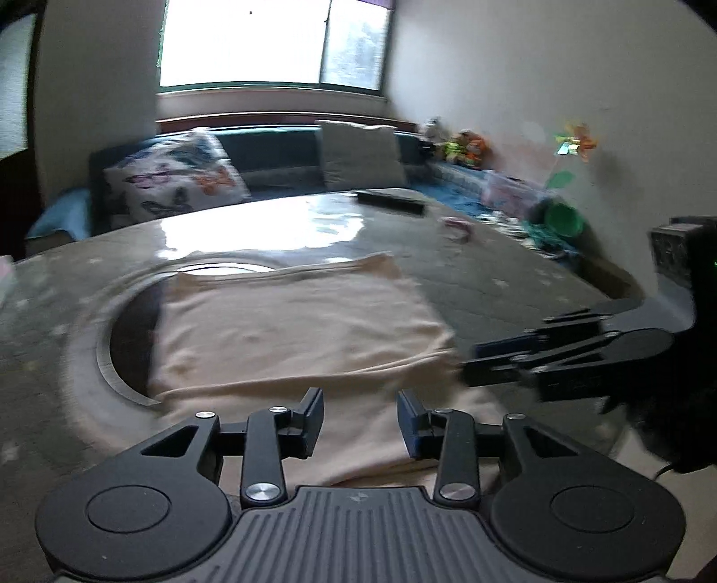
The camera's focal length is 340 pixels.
Could you estimate how far point <259, 114> is from the camera? Use centimeters. No need to be exact. Don't use digits. One hundred ninety-six centimetres.
how far away is point <397, 438> from the camera in this shot
Use centimeters. No need to be exact. Don't use digits. Twenty-two centimetres.
Which is at a greater distance from the camera, point <628, 268> or point <114, 427>? Point <628, 268>.
How far from point <628, 268> is point <114, 427>? Use centimeters. No need to be exact. Don't use digits. Two hundred twenty centimetres.
In this picture, how far from the camera is point <389, 294>? Use centimeters. No need to be exact. Don't use digits. Thirty-nine centimetres.
